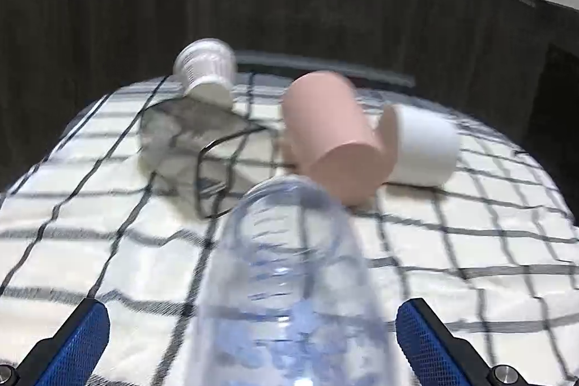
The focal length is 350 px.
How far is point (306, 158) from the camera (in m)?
0.238
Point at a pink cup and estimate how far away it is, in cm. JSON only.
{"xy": [336, 149], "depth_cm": 22.1}
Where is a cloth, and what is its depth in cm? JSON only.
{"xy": [494, 249], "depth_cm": 22.2}
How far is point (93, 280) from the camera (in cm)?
17.9
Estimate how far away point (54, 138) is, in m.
0.859
